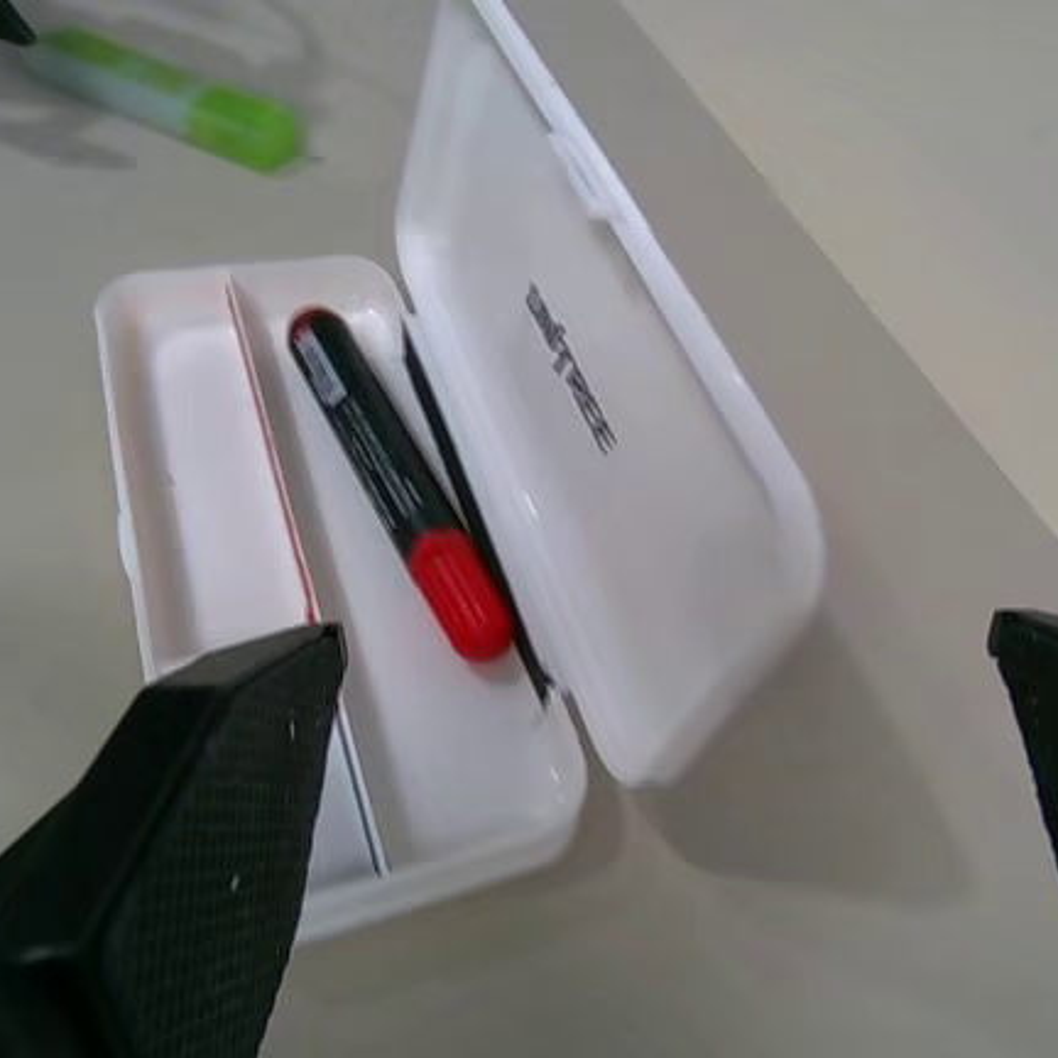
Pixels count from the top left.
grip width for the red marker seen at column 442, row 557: 17 millimeters
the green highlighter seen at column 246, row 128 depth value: 343 millimeters
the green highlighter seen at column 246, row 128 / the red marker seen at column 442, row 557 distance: 204 millimeters
